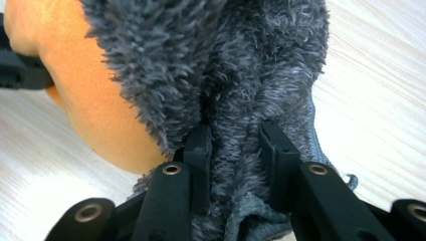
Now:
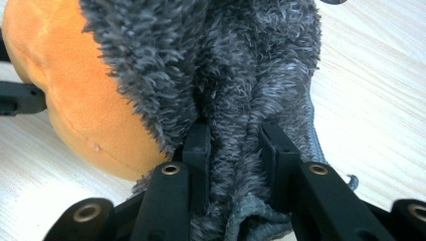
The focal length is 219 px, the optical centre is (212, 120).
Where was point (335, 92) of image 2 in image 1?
[342, 81]
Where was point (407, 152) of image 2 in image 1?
[411, 140]
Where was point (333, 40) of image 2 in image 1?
[341, 31]
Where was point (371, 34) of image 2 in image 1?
[379, 26]
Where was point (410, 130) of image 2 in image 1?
[414, 119]
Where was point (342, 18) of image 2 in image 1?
[350, 9]
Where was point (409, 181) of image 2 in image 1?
[412, 168]
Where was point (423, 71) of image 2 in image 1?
out of view
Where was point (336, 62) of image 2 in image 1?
[344, 52]
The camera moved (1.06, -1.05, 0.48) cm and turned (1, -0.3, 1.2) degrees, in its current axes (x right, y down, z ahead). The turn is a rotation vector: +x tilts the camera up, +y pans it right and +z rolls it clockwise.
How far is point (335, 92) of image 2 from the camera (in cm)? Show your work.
In image 1: (342, 81)
Lens distortion: small
Without the rotation = (342, 81) rotated by (-1, 0.3, -1.2) degrees = (342, 82)
Disparity in y = 82 - 92 = -10 px
Pixels from centre = 82 - 120 = -38 px
Depth = (focal length · move down - pixels from centre · move ahead) / disparity = (219 · (-1.05) - (-38) · 0.48) / (-10) = (-229.95 - (-18.24)) / (-10) = -211.71 / (-10) = 21.2 cm
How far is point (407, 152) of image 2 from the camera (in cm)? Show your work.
In image 1: (411, 140)
Lens distortion: small
Without the rotation = (411, 140) rotated by (-1, 0.3, -1.2) degrees = (414, 140)
Disparity in y = 140 - 152 = -12 px
Pixels from centre = 140 - 120 = 20 px
Depth = (focal length · move down - pixels from centre · move ahead) / disparity = (219 · (-1.05) - 20 · 0.48) / (-12) = (-229.95 - 9.6) / (-12) = -239.55 / (-12) = 20.0 cm
